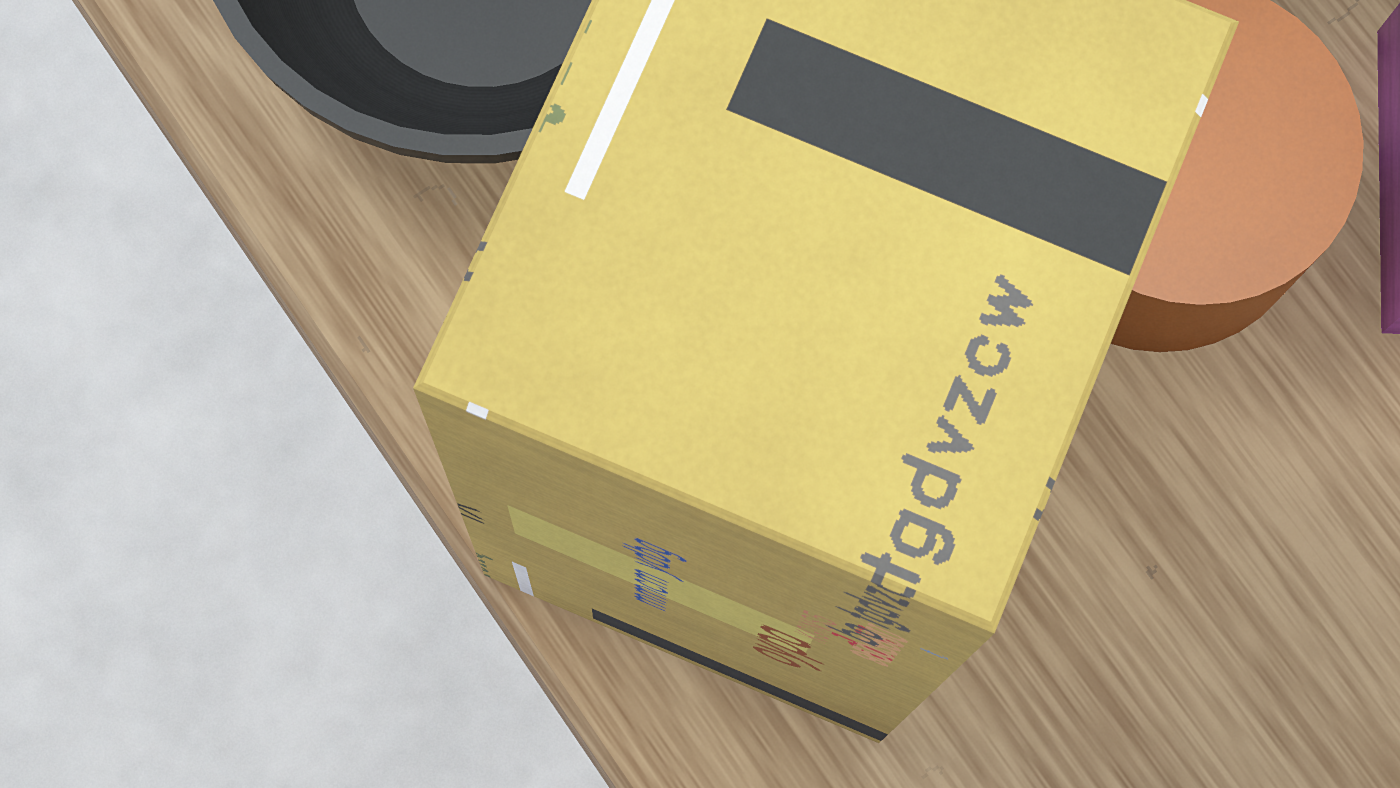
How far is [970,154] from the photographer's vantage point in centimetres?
26.5

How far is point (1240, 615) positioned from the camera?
0.382 meters

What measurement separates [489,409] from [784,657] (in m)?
0.087

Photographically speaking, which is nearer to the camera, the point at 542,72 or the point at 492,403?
the point at 492,403

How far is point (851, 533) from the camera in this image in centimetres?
25.6

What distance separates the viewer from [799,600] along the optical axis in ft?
0.934

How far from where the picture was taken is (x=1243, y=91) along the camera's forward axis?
370mm

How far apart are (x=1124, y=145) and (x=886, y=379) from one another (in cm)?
3.5

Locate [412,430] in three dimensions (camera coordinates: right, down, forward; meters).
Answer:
(-0.043, 0.005, 0.385)

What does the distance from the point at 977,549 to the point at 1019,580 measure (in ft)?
0.423

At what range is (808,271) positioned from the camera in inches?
10.30

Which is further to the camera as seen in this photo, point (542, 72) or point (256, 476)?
point (256, 476)

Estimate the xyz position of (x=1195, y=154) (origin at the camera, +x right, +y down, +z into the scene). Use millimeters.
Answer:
(70, -34, 368)

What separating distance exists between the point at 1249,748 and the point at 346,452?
32.59 inches

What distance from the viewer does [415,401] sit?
0.386 metres

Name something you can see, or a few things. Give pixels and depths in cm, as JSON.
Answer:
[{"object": "box", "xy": [808, 321], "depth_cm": 26.0}]

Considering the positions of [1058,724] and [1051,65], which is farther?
[1058,724]

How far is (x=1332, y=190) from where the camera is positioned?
1.204ft
